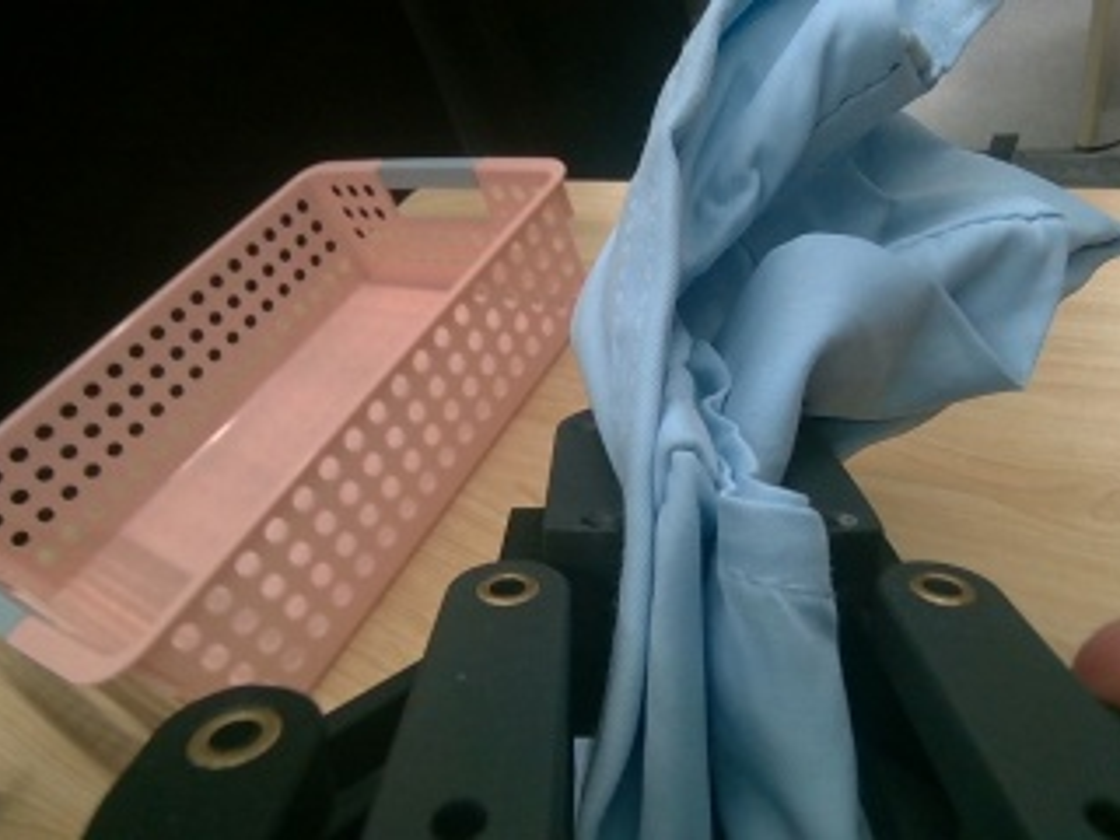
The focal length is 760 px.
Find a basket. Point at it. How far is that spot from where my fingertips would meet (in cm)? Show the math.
Where the fingertips would meet: pixel (677, 477), depth ~ 11.2 cm
Basket: pixel (253, 435), depth ~ 43.7 cm
Forward = object depth - fingertip depth = 43.7 - 11.2 = 32.5 cm
Right of the fingertips ~ -21.8 cm
Down from the fingertips ~ 0.0 cm
Total distance = sqrt(forward**2 + right**2 + down**2) = sqrt(32.5**2 + (-21.8)**2 + 0.0**2) = 39.1 cm
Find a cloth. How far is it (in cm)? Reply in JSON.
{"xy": [754, 435], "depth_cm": 8.8}
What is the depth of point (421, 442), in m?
0.328
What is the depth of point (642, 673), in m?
0.075
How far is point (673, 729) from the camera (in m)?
0.072
